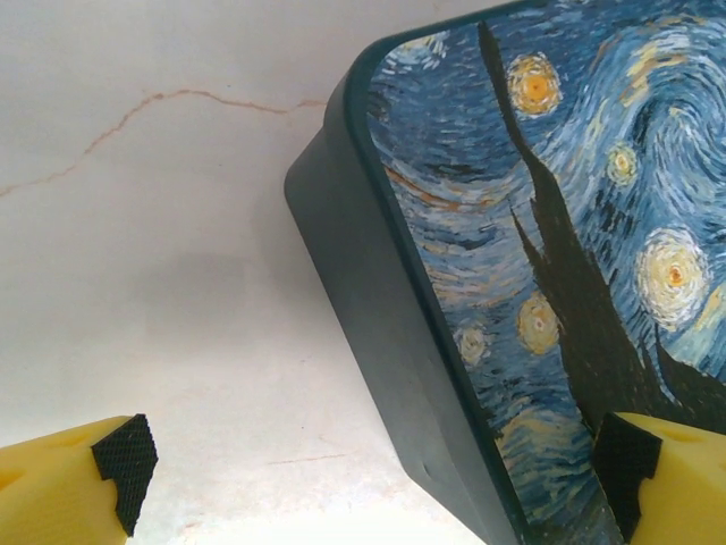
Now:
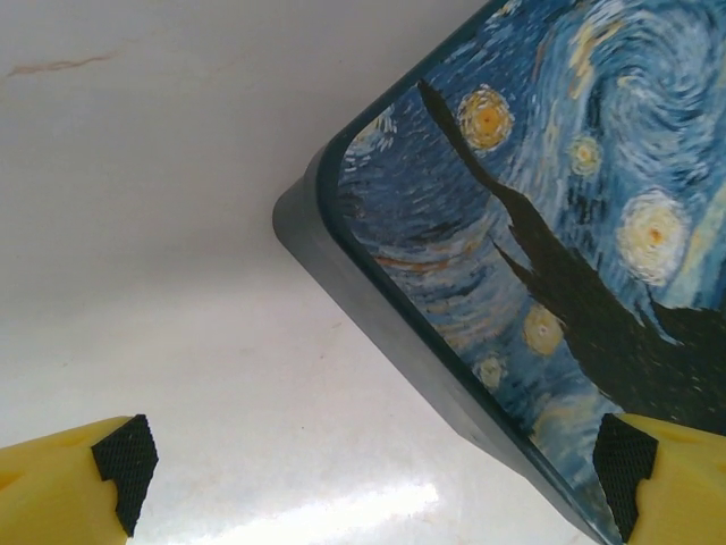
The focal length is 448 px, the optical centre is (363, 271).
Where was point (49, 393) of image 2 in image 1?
[287, 385]
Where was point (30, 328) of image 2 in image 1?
[281, 324]
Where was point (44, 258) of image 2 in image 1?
[301, 263]
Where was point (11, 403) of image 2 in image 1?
[258, 390]
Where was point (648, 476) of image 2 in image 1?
on the gripper
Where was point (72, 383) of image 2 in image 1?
[306, 379]
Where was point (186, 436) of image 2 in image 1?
[388, 442]
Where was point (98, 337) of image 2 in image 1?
[332, 340]
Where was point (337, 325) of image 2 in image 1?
hidden
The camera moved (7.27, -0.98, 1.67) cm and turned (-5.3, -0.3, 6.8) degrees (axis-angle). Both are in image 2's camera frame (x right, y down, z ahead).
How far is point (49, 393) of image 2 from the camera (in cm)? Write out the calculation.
In image 1: (287, 385)
Lens distortion: small
Without the rotation = (287, 385) rotated by (5.3, 0.3, -6.8) degrees = (302, 350)
Parallax in x = 302 − 49 = 253 px
Pixels from centre = 302 − 363 = -61 px
Depth = (focal length × move right − pixels from centre × move ahead) / parallax = (448 × 7.27 − (-61) × 1.67) / 253 = (3256.96 − (-101.87)) / 253 = 3358.83 / 253 = 13.3 cm
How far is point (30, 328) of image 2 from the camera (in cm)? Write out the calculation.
In image 1: (281, 324)
Lens distortion: small
Without the rotation = (281, 324) rotated by (5.3, 0.3, -6.8) degrees = (288, 291)
Parallax in x = 288 − 30 = 258 px
Pixels from centre = 288 − 363 = -75 px
Depth = (focal length × move right − pixels from centre × move ahead) / parallax = (448 × 7.27 − (-75) × 1.67) / 258 = (3256.96 − (-125.25)) / 258 = 3382.21 / 258 = 13.1 cm
